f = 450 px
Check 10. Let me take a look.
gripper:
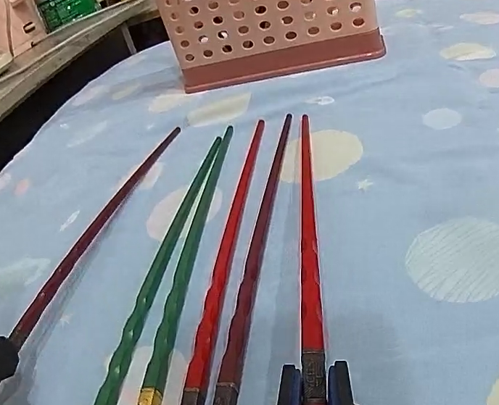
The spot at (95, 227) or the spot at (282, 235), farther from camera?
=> The spot at (95, 227).
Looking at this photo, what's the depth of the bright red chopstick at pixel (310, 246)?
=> Roughly 195 mm.
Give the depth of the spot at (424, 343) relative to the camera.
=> Roughly 146 mm.
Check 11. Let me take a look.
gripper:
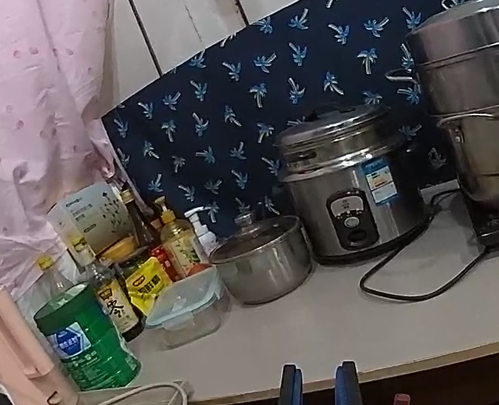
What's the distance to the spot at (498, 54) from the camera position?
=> Roughly 530 mm.
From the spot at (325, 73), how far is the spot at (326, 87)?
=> Roughly 34 mm.
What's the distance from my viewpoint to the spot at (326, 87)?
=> Roughly 1001 mm.
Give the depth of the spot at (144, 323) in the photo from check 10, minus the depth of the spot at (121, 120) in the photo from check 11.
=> -1021 mm.
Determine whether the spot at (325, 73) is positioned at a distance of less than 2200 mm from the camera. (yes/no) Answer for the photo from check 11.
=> Yes.
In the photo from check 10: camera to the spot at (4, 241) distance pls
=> Roughly 316 mm.
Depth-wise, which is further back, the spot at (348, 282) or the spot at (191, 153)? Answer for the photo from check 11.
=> The spot at (191, 153).
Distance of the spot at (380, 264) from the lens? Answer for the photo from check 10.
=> Roughly 182 mm.
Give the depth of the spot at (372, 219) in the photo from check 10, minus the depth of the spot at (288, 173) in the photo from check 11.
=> -630 mm.
